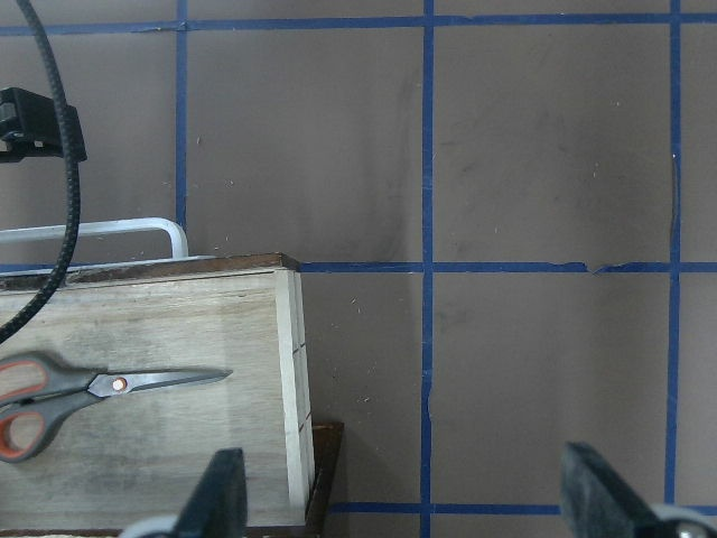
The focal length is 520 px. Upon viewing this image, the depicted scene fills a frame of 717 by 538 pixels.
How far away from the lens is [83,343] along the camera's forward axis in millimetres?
397

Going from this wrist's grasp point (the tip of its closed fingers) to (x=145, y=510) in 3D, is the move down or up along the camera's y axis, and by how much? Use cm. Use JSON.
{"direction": "down", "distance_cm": 12.3}

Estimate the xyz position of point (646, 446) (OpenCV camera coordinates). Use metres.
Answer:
(0.278, 0.171, 0.503)

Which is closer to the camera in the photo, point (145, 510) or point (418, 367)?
point (145, 510)

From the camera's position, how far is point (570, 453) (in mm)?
139

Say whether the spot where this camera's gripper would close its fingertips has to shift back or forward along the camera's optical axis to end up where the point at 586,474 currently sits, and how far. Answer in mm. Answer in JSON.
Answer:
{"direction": "back", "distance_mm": 32}

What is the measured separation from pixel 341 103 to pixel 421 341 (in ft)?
0.798

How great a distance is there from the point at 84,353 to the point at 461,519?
376 millimetres

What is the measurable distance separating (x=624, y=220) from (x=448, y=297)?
18.4cm

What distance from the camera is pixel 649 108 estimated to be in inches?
19.47

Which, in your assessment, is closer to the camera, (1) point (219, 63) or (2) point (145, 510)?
(2) point (145, 510)

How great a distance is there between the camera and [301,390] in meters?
0.370

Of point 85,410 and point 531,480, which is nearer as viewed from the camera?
point 85,410

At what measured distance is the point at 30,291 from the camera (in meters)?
0.355

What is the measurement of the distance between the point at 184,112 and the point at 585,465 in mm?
486

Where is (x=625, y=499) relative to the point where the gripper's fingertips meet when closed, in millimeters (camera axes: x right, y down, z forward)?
(46, -7, -46)

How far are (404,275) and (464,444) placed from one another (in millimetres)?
175

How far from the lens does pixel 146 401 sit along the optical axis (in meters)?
0.392

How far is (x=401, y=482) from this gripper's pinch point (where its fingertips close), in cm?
38.2

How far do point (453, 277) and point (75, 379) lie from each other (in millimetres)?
333

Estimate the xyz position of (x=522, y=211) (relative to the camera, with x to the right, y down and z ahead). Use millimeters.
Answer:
(157, -57, 501)

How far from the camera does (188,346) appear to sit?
0.392 m

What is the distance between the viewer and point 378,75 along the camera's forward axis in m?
0.502

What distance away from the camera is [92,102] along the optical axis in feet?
1.675

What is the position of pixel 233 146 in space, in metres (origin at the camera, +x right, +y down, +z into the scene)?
(-0.123, -0.122, 0.508)
